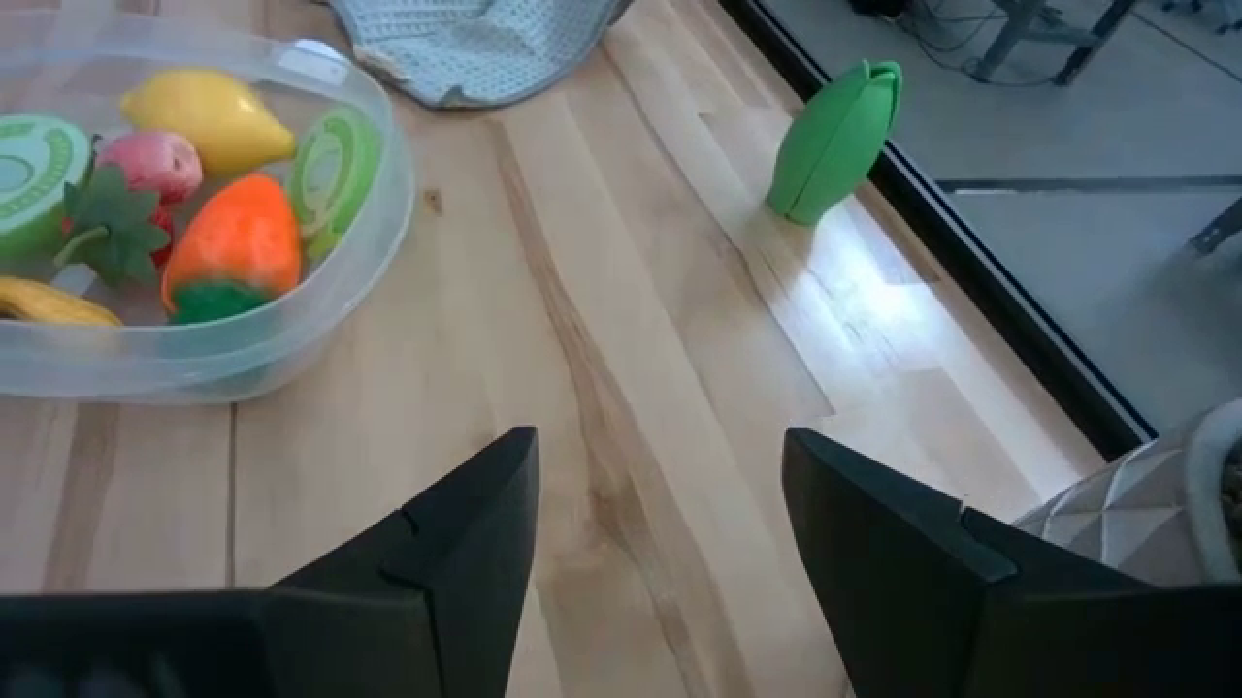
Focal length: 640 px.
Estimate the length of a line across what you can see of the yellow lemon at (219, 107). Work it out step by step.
Physical size ≈ 3.4 cm
Endpoints: (194, 145), (238, 80)
Apparent size = √((238 − 194)² + (145 − 80)²) = 78 px
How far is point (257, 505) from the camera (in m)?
0.202
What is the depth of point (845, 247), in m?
0.367
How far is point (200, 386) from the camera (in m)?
0.180
